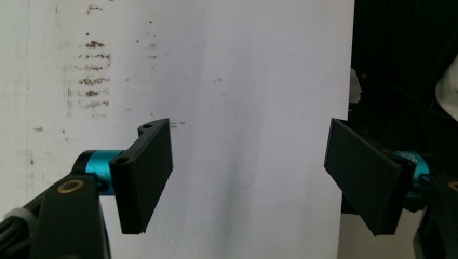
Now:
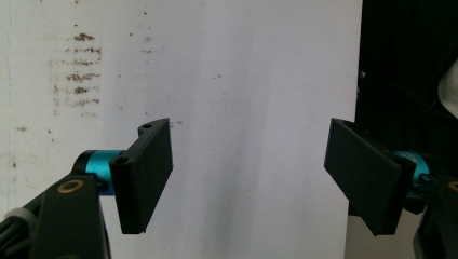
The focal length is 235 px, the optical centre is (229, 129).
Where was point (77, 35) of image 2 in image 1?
[88, 42]
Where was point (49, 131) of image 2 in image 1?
[63, 131]
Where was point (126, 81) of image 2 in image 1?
[133, 84]
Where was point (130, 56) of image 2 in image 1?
[136, 61]
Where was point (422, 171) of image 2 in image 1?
on the gripper
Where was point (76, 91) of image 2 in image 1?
[87, 94]
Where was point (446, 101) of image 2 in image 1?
[444, 102]
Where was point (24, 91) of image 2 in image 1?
[41, 94]
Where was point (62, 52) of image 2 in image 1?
[75, 58]
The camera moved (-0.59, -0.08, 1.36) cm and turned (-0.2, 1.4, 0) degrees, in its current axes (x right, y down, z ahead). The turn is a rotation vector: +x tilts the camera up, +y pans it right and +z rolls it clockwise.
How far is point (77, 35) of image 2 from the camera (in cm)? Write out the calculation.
Match in image 1: (88, 42)
Lens distortion: small
Without the rotation = (88, 42) rotated by (0.2, -1.4, 0) degrees = (80, 40)
Parallax in y = 40 - 35 = 5 px, too small to triangulate
Depth by eye: about 19.9 cm
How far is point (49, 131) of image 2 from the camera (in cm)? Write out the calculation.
Match in image 1: (63, 131)
Lens distortion: small
Without the rotation = (63, 131) rotated by (0.2, -1.4, 0) degrees = (54, 130)
Parallax in x = 54 - 49 = 5 px, too small to triangulate
Depth by eye: about 20.1 cm
